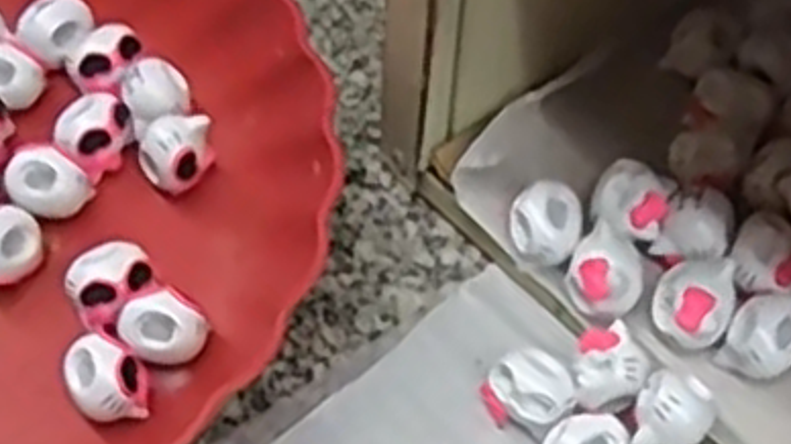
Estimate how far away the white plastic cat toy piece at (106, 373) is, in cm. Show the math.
Edge pixels: (105, 335), (105, 425)
True span ≈ 2.6 cm
Span in the image = 425 - 335 = 90 px
Focal length ≈ 1300 px
Distance from the camera = focal length * true span / span in the image = 1300 * 2.6 / 90 = 37.6 cm
